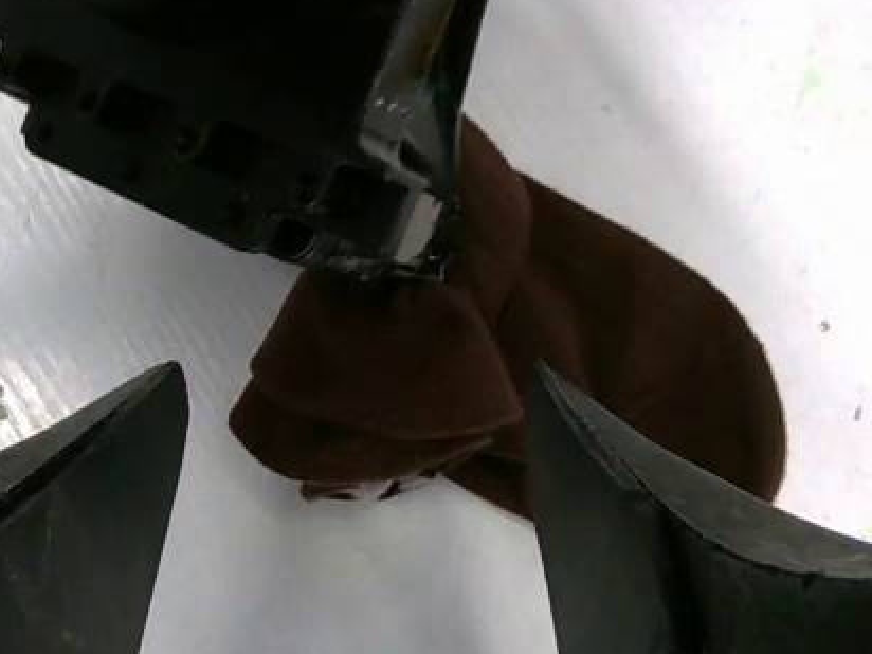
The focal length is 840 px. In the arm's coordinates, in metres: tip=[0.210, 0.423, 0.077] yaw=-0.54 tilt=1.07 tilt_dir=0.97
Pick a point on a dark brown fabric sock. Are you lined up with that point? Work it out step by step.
Dark brown fabric sock: pixel (390, 384)
Spot straight below the gripper: (342, 397)
Error right in the image ~ 0.010 m
Error up in the image ~ 0.003 m
Image right, in the arm's axes = (cos(yaw), sin(yaw)) = (cos(-0.54), sin(-0.54)) = (0.858, -0.514)
Image up, in the arm's axes = (-sin(yaw), cos(yaw)) = (0.514, 0.858)
Move = error right * image right + error up * image up = 0.010 * (0.858, -0.514) + 0.003 * (0.514, 0.858) = (0.010, -0.003) m
New position = tip + move = (0.210, 0.423) + (0.010, -0.003) = (0.220, 0.420) m
Length of the move = sqrt(0.010**2 + (-0.003)**2) = 0.010 m
Lined up (within 0.02 m)? 0.010 < 0.02, so yes
